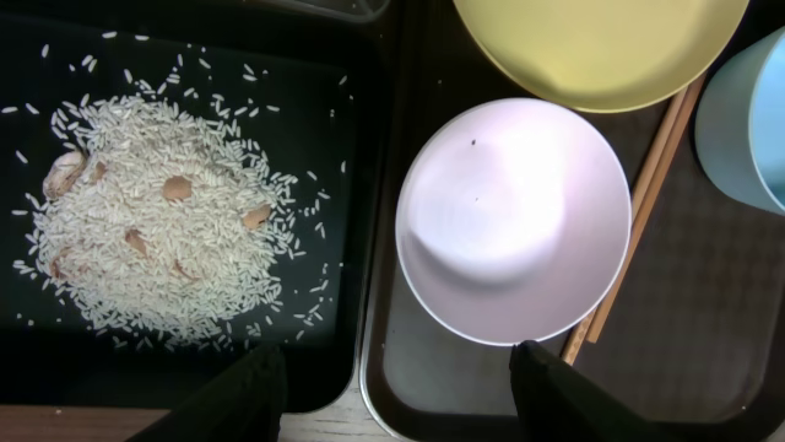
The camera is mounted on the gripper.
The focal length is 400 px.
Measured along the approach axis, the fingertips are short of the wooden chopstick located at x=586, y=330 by 12.6 cm.
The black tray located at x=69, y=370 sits 20.1 cm from the gripper's fingertips.
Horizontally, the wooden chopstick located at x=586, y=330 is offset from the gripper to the right.
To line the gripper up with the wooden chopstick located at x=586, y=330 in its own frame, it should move 12.3 cm right and 10.2 cm down.
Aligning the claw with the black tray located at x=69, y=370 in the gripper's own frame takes 16.6 cm left and 8.4 cm down.
